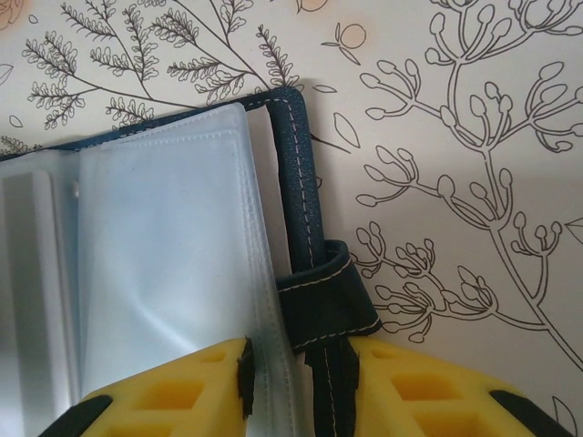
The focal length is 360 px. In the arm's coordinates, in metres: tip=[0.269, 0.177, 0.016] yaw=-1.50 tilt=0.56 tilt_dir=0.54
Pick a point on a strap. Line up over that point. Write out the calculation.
Strap: pixel (326, 305)
Where the gripper would land: (298, 353)
Offset right in the image ≈ 0.009 m
Offset up in the image ≈ 0.013 m
Image right, in the arm's axes = (cos(yaw), sin(yaw)) = (cos(-1.50), sin(-1.50)) = (0.071, -0.997)
Image up, in the arm's axes = (-sin(yaw), cos(yaw)) = (0.997, 0.071)
Move = offset right · image right + offset up · image up = 0.009 · (0.071, -0.997) + 0.013 · (0.997, 0.071) = (0.014, -0.008) m
New position = tip + move = (0.269, 0.177) + (0.014, -0.008) = (0.283, 0.169) m
Length of the move = √(0.014² + (-0.008)²) = 0.016 m
Lined up already (within 0.02 m)? 0.016 < 0.02, so yes
